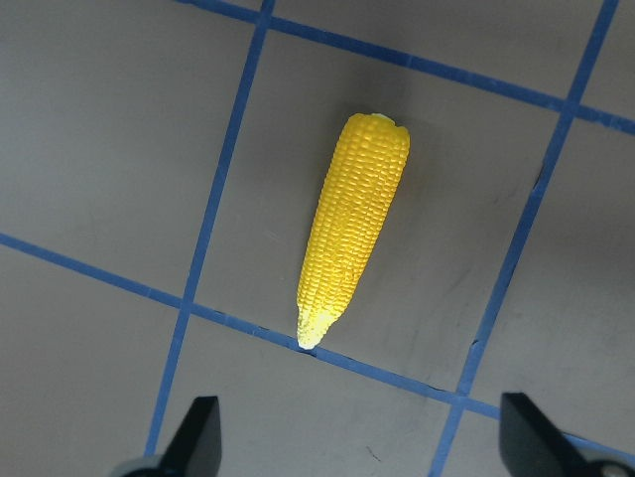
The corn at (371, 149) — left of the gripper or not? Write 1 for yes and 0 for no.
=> 0
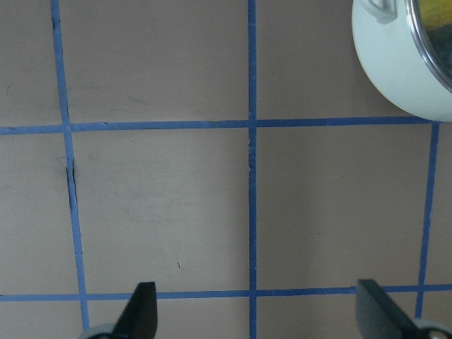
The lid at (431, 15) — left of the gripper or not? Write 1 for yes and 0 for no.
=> 0
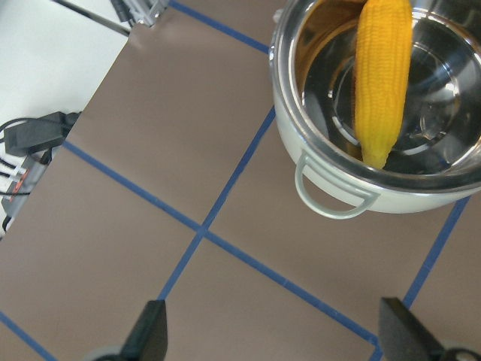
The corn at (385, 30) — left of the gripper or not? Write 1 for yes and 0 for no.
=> 0
